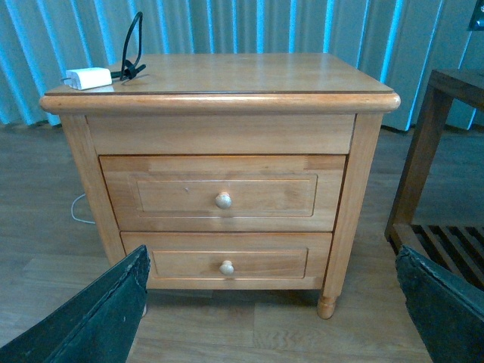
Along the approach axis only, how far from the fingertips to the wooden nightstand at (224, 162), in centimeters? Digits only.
32.9
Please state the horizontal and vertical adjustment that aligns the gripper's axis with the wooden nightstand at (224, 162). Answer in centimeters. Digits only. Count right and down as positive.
(-3.6, 12.5)
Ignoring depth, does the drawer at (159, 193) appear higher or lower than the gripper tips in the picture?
higher
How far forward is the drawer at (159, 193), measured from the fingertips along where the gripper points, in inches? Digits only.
13.1
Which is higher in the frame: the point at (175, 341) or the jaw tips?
the jaw tips
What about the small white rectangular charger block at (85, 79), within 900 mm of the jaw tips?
yes
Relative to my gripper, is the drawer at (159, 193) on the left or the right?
left
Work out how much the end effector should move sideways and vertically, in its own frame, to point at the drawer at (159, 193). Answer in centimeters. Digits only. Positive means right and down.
(-14.1, 18.1)
